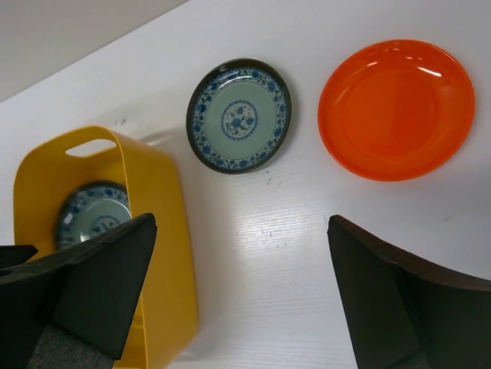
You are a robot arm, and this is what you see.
1. Find the left/right offset of the patterned plate at column 239, row 109 relative to the tips of the gripper. Answer in a sentence.
I need to move sideways to line up with the patterned plate at column 239, row 109, and the move is 1.3 centimetres left.
2. For alignment with the yellow bin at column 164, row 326, is a left correction of the hand required? (yes/no)
yes
3. Lateral shift needed to align the end effector with the orange plate at column 396, row 105? Answer in a sentence.
The sideways correction needed to align the end effector with the orange plate at column 396, row 105 is 16.0 centimetres right.
4. After going 13 centimetres forward, am I still short of the patterned plate at column 239, row 109? (yes/no)
yes
